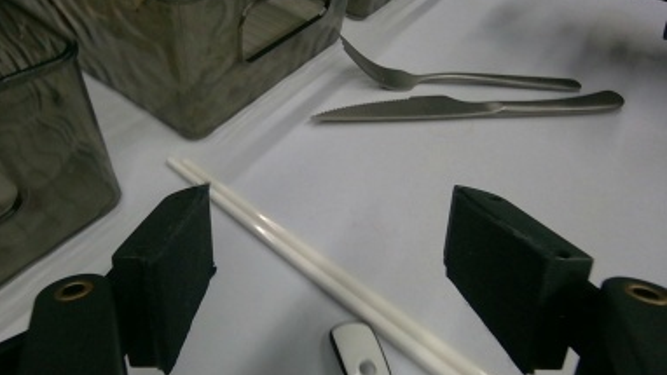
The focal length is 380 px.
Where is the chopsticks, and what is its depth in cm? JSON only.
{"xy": [311, 265], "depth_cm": 16.9}
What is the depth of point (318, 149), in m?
0.213
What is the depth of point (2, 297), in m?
0.146
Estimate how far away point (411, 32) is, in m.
0.303
